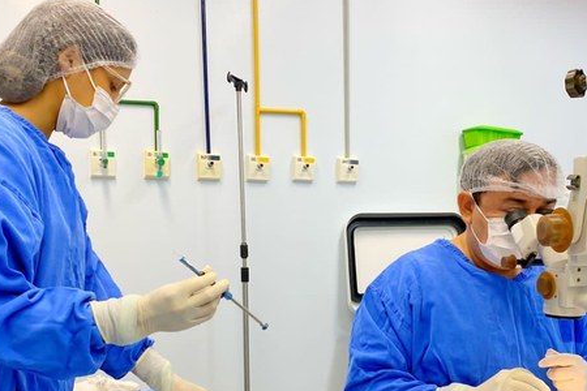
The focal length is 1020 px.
Is it more than 3 feet from the camera to the white latex glove seen at (159,309)? Reply YES or NO. YES
Please report the distance between the lens and the metal pole stand seen at (243,235). Use feet. Looks like 10.6 feet.
the metal surgical instrument seen at (226,295) further than 3 feet from cam
Reply YES or NO. YES
How much deeper does the point at (562,18) sit in the image than the point at (484,336)? Use feet. It's 5.4 feet deeper.
Give an estimate of the distance between the point at (176,46) and the white latex glove seen at (159,309). Use feet. About 5.7 feet, straight-line.
